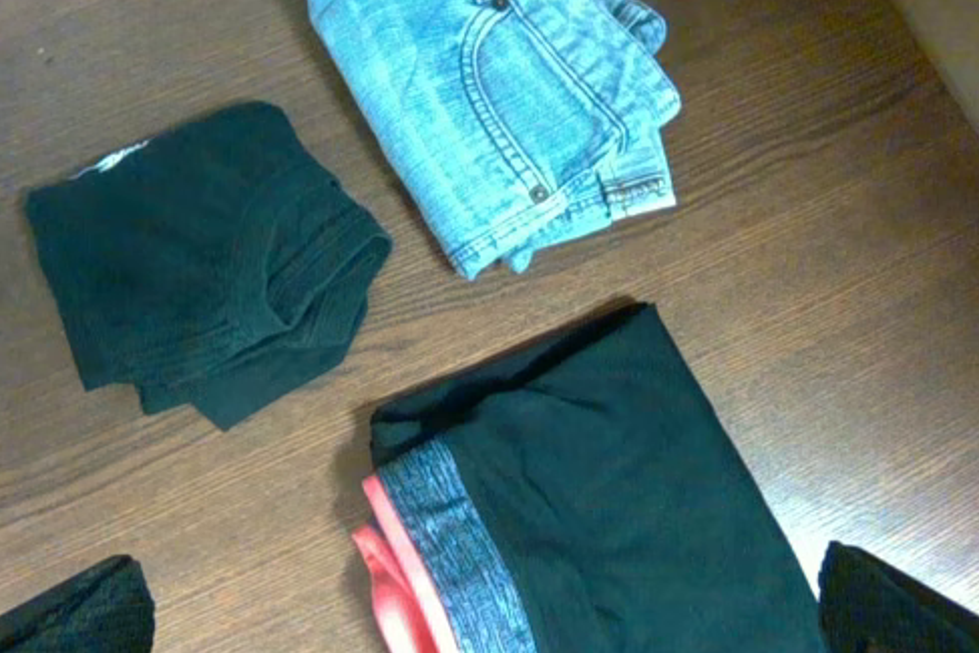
How wide does the black cloth seen at <212, 252> measure? (Unit: centimetres)
16.3 centimeters
How long would a straight line from the black garment seen at <610, 485> to the blue garment seen at <515, 93> be? (Unit: centimetres)
21.4 centimeters
What's the camera depth reading for the black garment seen at <610, 485>? (Unit: centimetres)
33.7 centimeters
